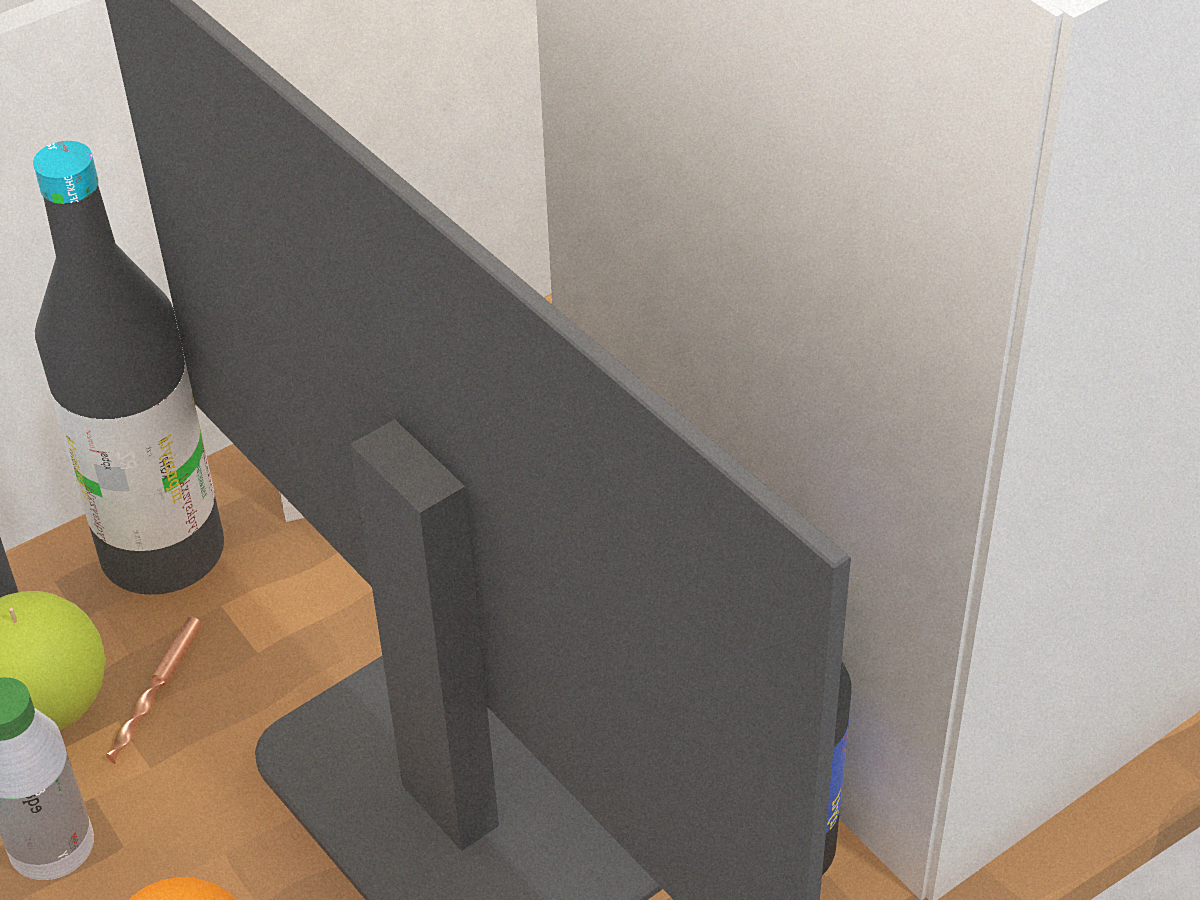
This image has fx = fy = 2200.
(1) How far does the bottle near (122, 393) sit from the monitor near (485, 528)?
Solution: In the real scene, the monitor near (485, 528) and the bottle near (122, 393) are separated by 29.3 centimeters, point to point.
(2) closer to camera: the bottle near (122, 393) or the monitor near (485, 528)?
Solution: In this photo, of the bottle near (122, 393) and the monitor near (485, 528), the one closer to the camera is the monitor.
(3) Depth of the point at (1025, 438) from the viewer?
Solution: Relative to the camera, the point at (1025, 438) sits at a depth of 90.9 centimeters.
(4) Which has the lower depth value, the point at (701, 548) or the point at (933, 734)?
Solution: Between the point at (701, 548) and the point at (933, 734), the lens is nearest to the point at (701, 548).
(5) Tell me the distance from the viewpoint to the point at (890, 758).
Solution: Seen from the camera, the point at (890, 758) lies at a depth of 110.9 centimeters.
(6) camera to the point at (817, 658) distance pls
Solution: The distance from the camera to the point at (817, 658) is 79.6 centimeters.
